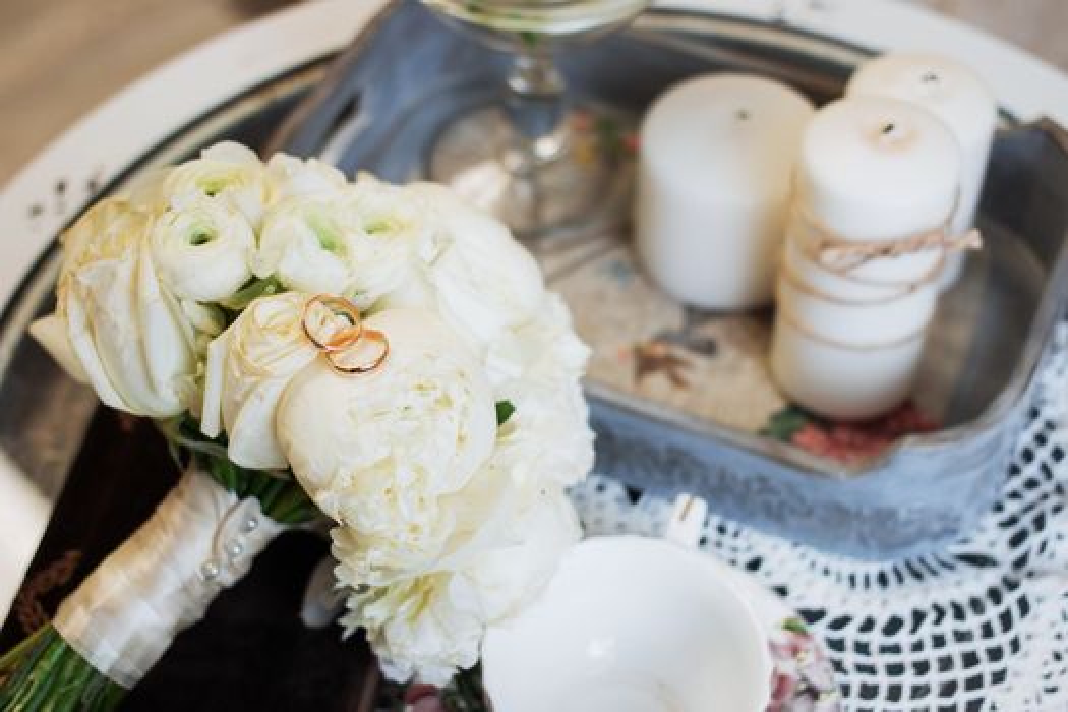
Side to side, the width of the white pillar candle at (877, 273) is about 2 inches.
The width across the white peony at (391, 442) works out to 3 inches.
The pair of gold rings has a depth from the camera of 26 inches.
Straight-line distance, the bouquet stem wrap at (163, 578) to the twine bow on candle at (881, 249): 11 inches.
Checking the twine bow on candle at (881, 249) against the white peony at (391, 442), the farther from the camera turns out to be the twine bow on candle.
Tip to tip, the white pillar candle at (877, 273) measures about 5 inches.
